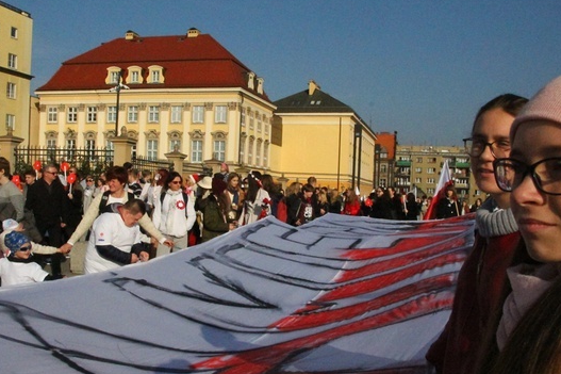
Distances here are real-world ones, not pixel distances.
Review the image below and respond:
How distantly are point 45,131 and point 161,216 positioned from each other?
204ft

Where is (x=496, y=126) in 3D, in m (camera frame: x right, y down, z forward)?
(0.73, -0.20, 2.47)

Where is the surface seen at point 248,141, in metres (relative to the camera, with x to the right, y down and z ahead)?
(-3.00, -4.28, 67.52)

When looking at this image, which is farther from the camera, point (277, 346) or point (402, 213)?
point (402, 213)

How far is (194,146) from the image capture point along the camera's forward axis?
2563 inches

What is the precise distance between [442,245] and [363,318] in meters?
3.32

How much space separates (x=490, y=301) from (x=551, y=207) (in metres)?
0.86

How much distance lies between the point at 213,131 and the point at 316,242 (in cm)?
5628

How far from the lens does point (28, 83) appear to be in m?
62.2

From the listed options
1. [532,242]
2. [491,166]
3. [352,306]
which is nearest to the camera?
[532,242]

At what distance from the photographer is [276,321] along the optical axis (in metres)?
5.16

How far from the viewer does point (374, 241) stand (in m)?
9.24

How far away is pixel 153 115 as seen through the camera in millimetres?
66331

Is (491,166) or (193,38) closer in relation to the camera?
(491,166)

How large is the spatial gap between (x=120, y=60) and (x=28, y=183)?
60.2 meters

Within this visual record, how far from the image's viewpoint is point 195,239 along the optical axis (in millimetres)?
11736

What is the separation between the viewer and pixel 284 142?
79.5 meters

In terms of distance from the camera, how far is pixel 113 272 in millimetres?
5570

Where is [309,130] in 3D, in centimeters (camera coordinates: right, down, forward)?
(310, -612, 7864)

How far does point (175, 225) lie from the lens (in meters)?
9.75

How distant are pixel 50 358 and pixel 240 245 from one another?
154 inches

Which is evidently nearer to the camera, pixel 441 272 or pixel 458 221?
pixel 441 272

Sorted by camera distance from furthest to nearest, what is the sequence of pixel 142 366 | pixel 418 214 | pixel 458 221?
1. pixel 418 214
2. pixel 458 221
3. pixel 142 366
